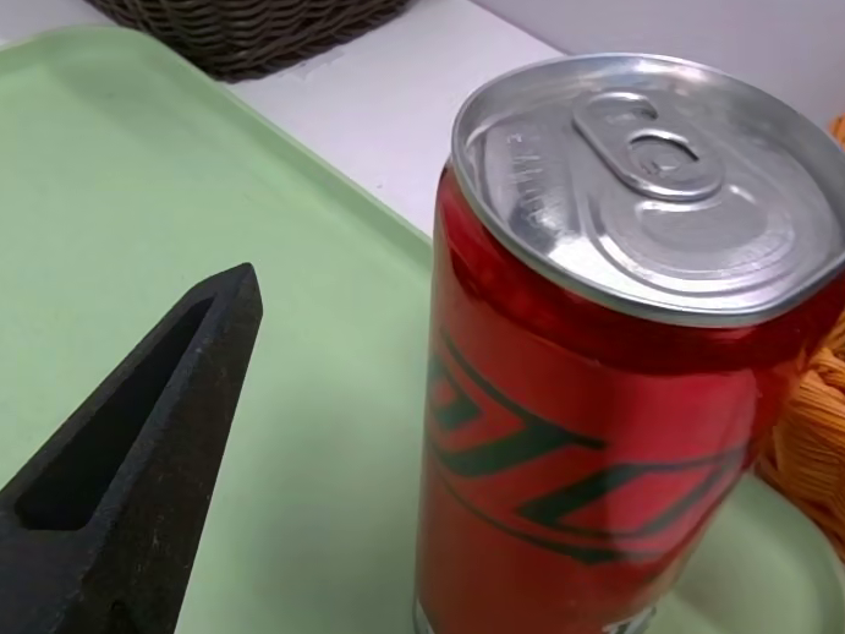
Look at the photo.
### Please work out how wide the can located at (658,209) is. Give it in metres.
around 0.052m

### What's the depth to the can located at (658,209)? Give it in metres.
around 0.098m

